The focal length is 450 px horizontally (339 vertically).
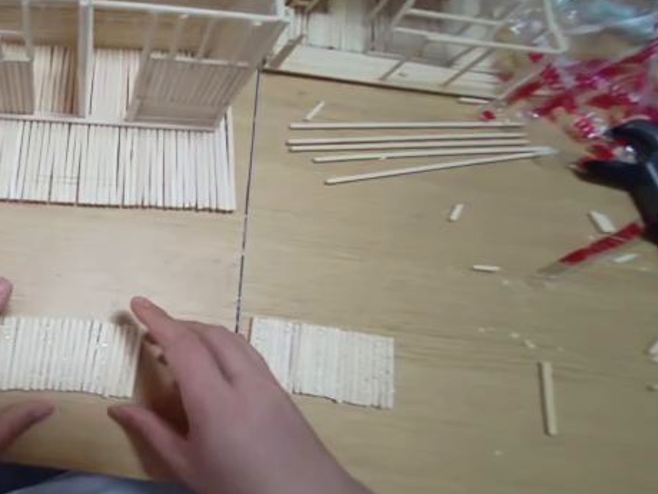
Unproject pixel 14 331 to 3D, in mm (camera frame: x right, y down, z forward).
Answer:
(-175, 68, 233)

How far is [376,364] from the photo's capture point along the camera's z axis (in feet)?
1.149

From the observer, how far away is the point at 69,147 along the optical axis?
0.299 metres

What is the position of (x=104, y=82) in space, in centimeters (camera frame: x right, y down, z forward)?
(-15.5, -17.4, 33.4)

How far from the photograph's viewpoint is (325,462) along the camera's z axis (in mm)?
230

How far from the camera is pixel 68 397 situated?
9.36 inches

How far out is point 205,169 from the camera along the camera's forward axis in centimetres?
34.6

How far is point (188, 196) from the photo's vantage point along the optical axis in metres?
0.333

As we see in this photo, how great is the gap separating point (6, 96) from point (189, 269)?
0.675 ft

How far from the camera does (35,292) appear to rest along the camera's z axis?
25.2 cm

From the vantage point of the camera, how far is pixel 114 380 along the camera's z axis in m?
0.255

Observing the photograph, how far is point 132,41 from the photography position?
0.343 m

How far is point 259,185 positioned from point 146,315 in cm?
17.8

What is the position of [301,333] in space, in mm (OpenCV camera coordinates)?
(-14, 75, 334)

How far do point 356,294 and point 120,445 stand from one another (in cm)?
21.0
